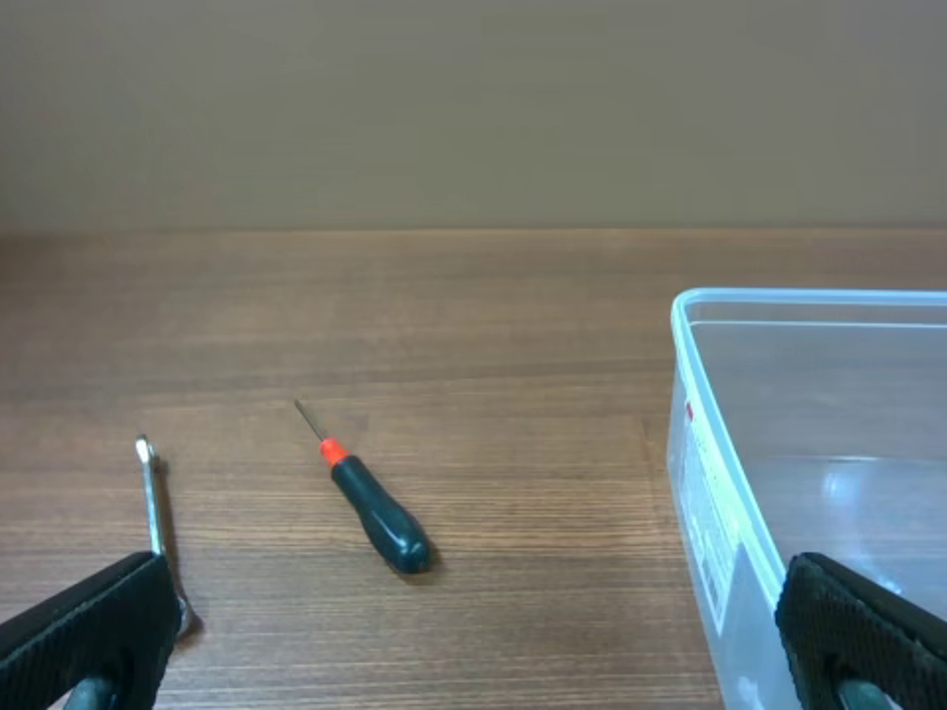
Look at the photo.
The remaining forward travel before the fingers are even with the screwdriver seen at 395,533 is 15.6 cm.
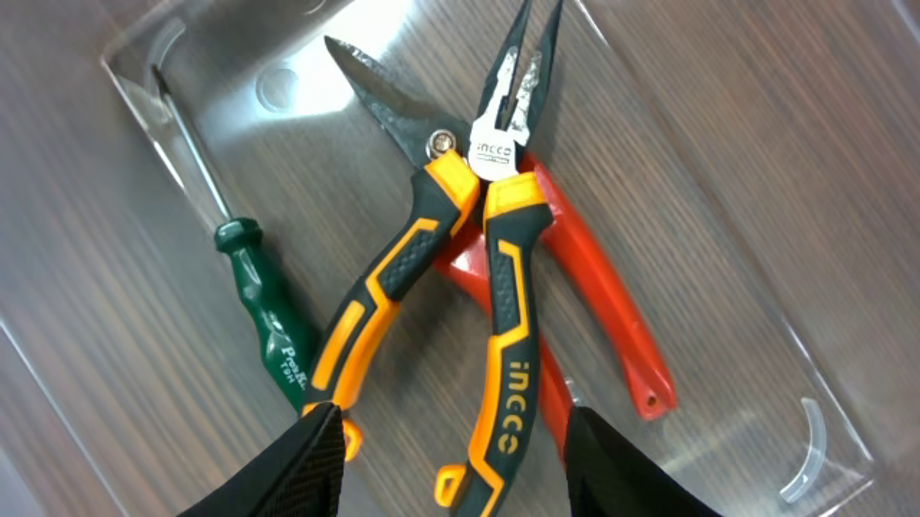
The remaining forward travel before the fingers are even with the screwdriver seen at 289,335 is 5.7 cm.
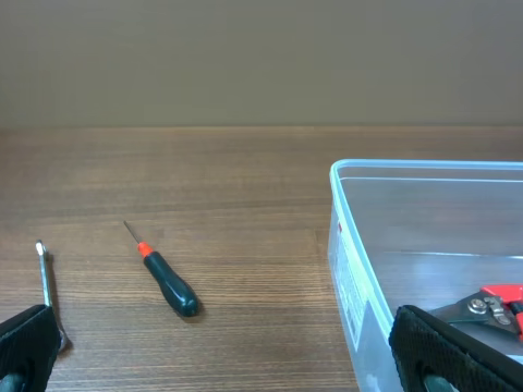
The remaining forward travel before the fingers are even with the screwdriver seen at 179,294 is 15.7 cm.
